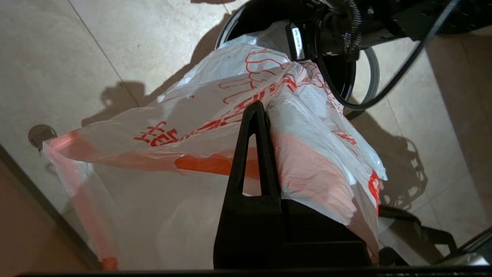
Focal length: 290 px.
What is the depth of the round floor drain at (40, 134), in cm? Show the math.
Physical size ≈ 5.9 cm
Opposite edges: (31, 143), (50, 126)
Apparent size = √((50 - 31)² + (143 - 126)²) = 25 px
Distance = focal length · physical size / apparent size = 290 · 5.9 / 25 = 68.4 cm
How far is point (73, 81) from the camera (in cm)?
66.2
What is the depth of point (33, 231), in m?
0.620
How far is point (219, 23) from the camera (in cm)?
70.7
